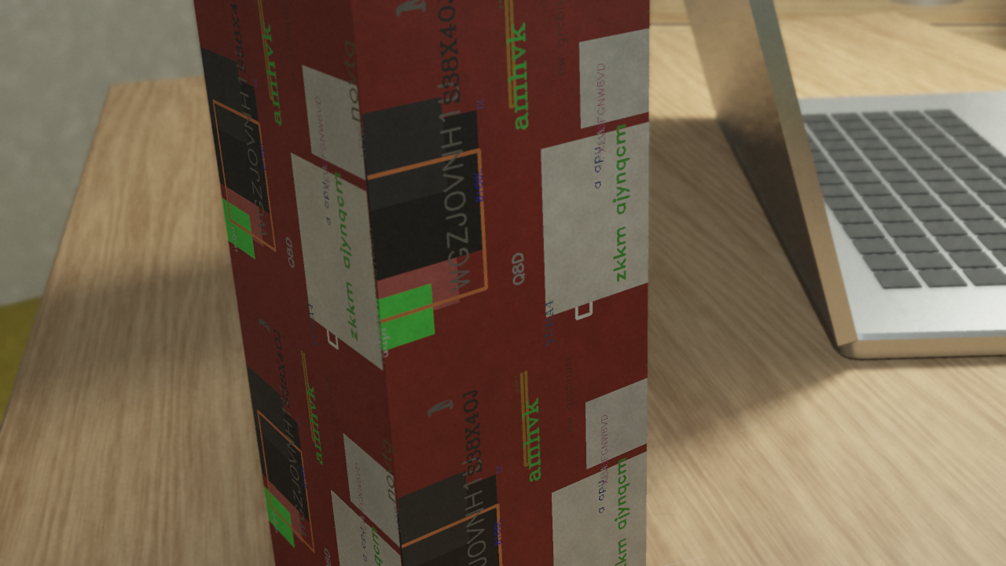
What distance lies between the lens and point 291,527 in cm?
30.2

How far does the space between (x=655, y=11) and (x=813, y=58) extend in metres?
0.504

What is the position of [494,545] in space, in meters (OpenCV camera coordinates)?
(-0.002, 0.058, 0.261)

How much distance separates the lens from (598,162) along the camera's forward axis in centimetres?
24.4

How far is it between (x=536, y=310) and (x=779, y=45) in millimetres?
214

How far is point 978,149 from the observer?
2.179ft

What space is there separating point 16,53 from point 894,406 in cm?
254.4

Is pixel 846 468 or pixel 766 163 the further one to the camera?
pixel 766 163

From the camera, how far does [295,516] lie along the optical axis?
11.74 inches

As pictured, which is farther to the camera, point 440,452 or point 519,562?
point 519,562

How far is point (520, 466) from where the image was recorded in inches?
10.17

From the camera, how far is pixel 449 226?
0.227m

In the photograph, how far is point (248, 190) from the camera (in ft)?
0.869

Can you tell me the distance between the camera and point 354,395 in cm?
24.6

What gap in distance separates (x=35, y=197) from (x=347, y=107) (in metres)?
2.729

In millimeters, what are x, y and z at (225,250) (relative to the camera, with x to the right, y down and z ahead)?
(-141, -17, 609)

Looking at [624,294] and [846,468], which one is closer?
[624,294]
